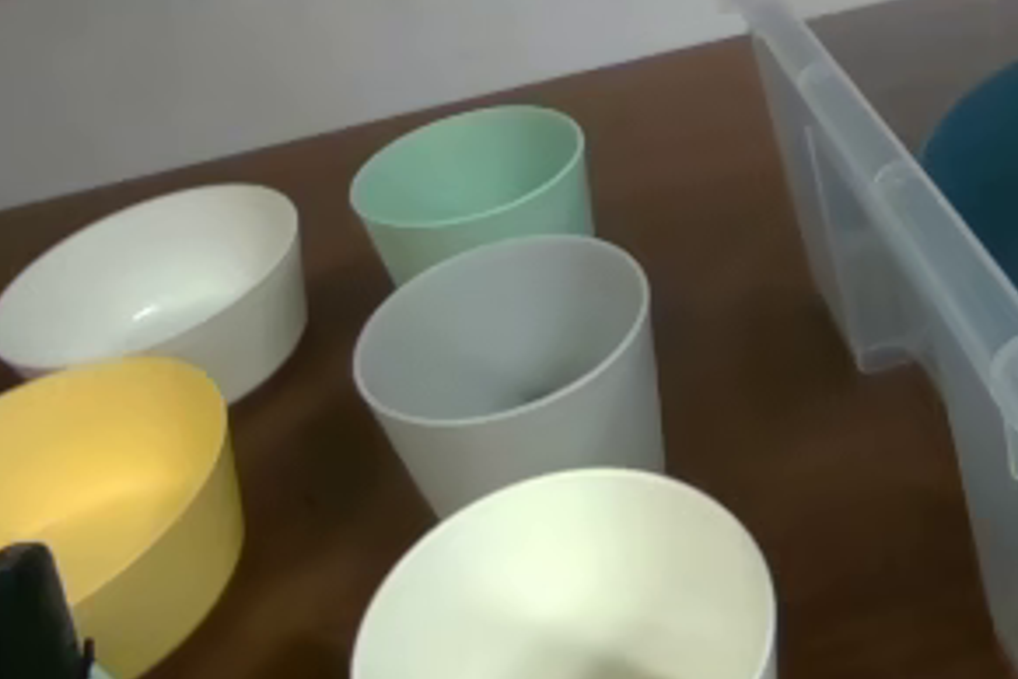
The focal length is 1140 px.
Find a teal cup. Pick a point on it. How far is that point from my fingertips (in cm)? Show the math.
Where the fingertips would meet: pixel (618, 601), depth ~ 9.5 cm
Teal cup: pixel (474, 180), depth ~ 39.9 cm
Ahead = object depth - fingertip depth = 39.9 - 9.5 = 30.4 cm
Right of the fingertips ~ -5.4 cm
Down from the fingertips ~ -4.0 cm
Straight-line distance = sqrt(ahead**2 + right**2 + down**2) = sqrt(30.4**2 + (-5.4)**2 + (-4.0)**2) = 31.1 cm
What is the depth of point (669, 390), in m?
0.382
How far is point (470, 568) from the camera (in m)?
0.230
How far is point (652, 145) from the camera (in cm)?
53.8
